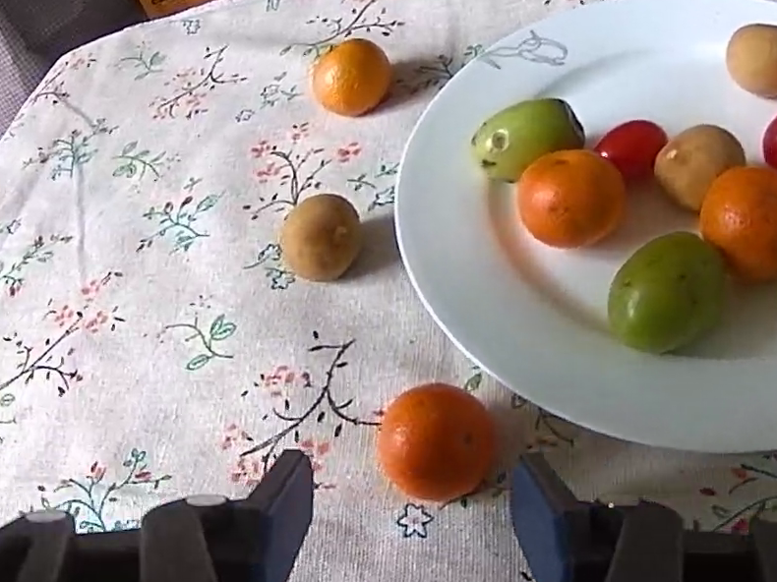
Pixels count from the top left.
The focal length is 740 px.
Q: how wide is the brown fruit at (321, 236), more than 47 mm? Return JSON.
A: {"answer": false}
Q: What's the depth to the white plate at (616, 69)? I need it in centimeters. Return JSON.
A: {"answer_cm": 26.9}
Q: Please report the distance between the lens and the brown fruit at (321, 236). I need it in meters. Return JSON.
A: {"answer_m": 0.233}
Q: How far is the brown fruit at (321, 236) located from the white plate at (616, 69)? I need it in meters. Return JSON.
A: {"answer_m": 0.135}
